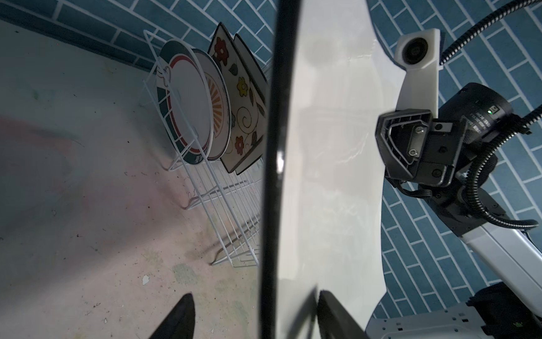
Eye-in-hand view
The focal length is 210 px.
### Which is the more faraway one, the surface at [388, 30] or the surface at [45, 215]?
The surface at [388, 30].

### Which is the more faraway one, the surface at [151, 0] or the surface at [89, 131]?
The surface at [151, 0].

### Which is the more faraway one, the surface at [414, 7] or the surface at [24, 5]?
The surface at [414, 7].

